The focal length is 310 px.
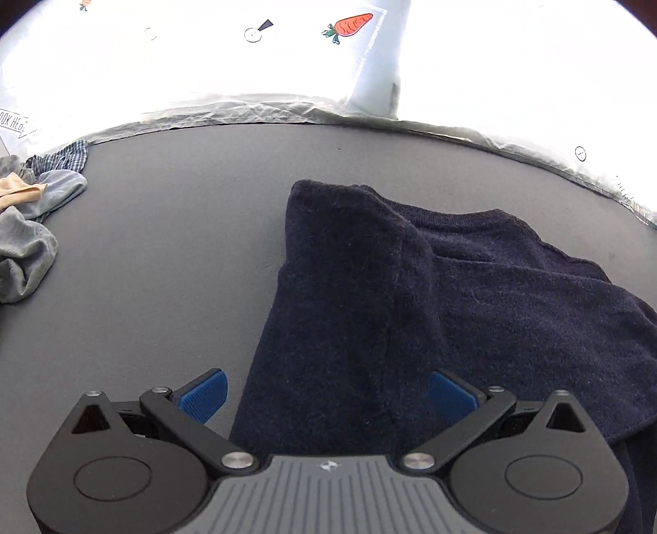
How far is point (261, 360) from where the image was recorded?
0.182 metres

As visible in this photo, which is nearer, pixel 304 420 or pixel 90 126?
pixel 304 420

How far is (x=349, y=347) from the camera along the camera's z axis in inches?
6.98

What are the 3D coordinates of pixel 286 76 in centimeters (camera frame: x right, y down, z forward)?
(-5.9, -32.8, 36.3)

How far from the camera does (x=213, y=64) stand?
349mm

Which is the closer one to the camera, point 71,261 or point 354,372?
point 354,372

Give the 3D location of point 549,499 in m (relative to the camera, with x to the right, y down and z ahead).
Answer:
(0.044, 0.040, 0.039)

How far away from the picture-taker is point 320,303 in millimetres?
190

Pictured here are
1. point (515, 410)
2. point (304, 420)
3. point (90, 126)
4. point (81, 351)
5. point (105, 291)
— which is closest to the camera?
point (515, 410)

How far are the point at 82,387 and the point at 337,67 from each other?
1.545 ft

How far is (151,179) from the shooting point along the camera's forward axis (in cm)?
33.1

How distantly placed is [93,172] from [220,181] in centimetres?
27.6

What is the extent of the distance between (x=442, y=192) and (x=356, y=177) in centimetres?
9.8

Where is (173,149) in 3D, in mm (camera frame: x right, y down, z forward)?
(-226, -221, 373)

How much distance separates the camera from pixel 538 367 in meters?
0.174

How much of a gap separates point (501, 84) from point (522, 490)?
0.466 meters

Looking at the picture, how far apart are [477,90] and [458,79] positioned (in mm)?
33

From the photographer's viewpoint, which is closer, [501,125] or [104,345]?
[104,345]

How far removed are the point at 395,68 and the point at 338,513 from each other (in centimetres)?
44.9

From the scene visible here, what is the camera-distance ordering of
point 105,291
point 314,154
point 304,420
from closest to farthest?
point 304,420
point 105,291
point 314,154

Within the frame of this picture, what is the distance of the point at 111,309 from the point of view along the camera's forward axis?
222 mm

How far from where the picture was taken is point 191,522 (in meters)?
0.040

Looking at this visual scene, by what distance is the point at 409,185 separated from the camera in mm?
316
